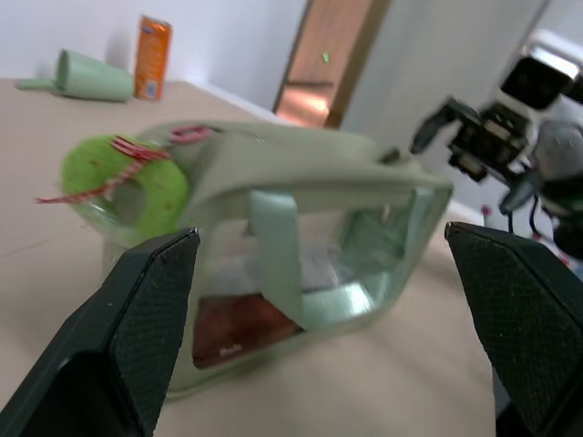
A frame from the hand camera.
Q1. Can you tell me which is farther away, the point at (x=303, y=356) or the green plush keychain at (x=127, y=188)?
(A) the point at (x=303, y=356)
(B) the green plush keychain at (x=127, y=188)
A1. (A)

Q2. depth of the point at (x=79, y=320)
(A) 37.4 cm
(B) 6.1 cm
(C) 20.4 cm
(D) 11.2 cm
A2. (B)

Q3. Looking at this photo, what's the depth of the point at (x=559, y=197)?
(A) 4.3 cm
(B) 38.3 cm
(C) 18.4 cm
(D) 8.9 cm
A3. (B)

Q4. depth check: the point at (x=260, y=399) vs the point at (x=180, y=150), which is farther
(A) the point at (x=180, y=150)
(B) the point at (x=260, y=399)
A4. (B)

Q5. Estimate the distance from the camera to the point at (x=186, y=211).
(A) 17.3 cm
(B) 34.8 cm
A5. (A)

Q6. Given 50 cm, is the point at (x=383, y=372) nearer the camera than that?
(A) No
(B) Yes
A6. (B)

